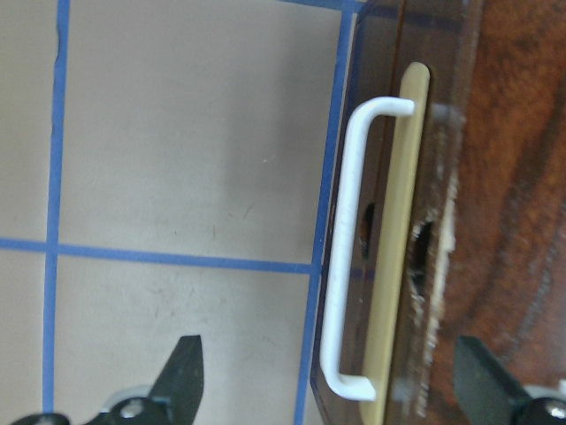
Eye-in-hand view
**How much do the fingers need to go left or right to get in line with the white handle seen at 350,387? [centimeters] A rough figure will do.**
2 centimeters to the right

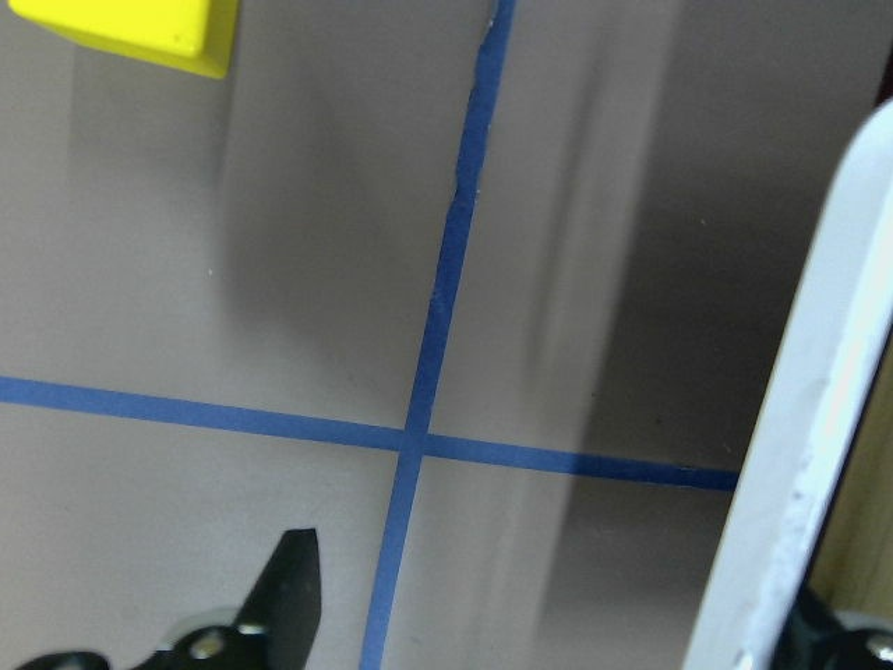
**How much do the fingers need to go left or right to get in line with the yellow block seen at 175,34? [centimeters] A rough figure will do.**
9 centimeters to the left

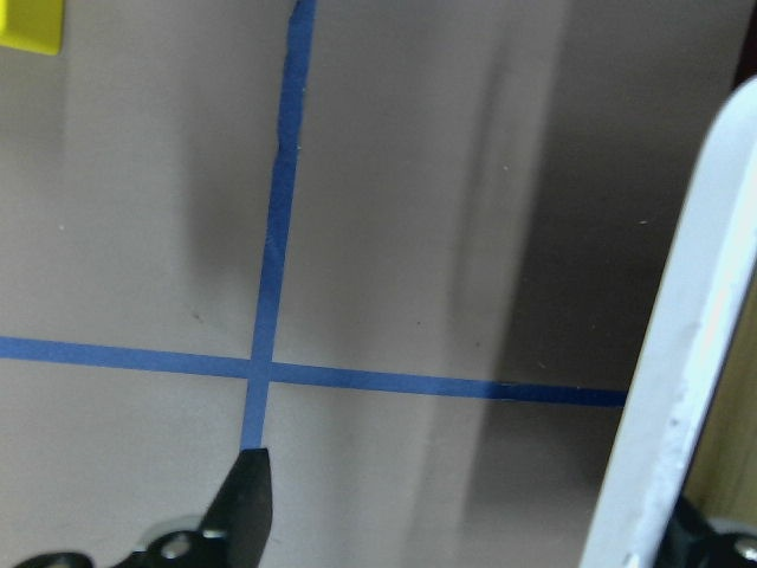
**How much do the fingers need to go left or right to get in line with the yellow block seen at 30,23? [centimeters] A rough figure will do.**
13 centimeters to the left

